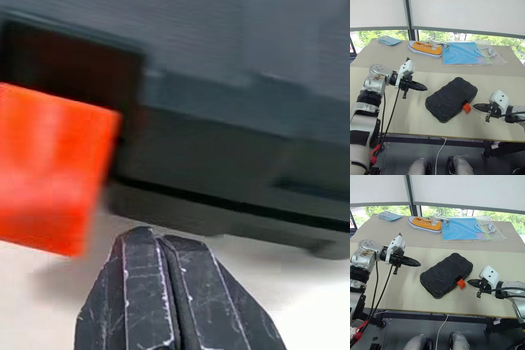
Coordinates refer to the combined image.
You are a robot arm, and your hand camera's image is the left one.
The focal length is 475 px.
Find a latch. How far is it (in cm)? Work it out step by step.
Location: (45, 169)
Endpoints: (20, 244), (56, 97)
Size in pixels = √((56 - 20)² + (244 - 97)²) = 151 px
Physical size ≈ 3.2 cm
Distance from the camera = focal length × physical size / size in pixels = 475 × 3.2 / 151 = 10.1 cm
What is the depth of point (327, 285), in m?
0.144
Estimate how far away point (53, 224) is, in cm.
10.0
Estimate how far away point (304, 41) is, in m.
0.101
